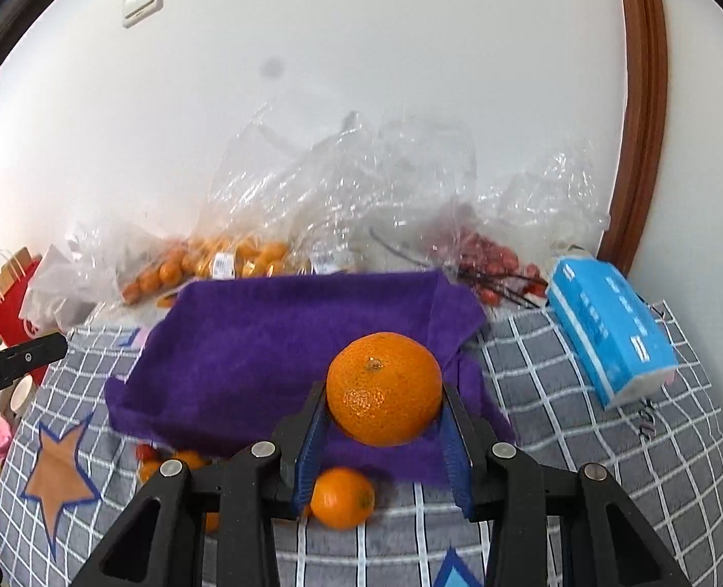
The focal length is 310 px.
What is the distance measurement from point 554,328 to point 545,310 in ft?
0.093

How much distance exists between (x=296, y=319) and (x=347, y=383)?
0.856 feet

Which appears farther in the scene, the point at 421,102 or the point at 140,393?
the point at 421,102

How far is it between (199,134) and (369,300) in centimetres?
37.7

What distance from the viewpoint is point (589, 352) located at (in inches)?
9.27

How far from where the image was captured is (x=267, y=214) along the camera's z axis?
16.22 inches

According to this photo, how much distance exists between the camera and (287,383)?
28.0cm

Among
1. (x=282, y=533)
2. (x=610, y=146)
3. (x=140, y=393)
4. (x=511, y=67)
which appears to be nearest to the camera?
(x=282, y=533)

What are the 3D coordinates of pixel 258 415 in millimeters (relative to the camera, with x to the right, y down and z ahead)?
(-93, 106, 254)

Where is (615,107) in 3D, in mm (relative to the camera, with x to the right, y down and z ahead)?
(401, -315, 315)

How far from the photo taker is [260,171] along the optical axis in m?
0.383

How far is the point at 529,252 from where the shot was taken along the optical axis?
0.375m

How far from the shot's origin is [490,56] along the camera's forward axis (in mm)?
317

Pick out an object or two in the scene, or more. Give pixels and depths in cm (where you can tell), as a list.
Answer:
- grey checked blanket (556, 423): 20.7 cm
- purple towel (255, 352): 31.6 cm
- red paper bag (13, 311)
- white wall (378, 66): 34.4 cm
- blue tissue pack (607, 331): 21.1 cm

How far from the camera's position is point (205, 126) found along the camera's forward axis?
15.59 inches

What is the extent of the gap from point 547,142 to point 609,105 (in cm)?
14.8

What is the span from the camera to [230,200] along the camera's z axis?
1.314 feet

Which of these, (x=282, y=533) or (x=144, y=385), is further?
(x=144, y=385)
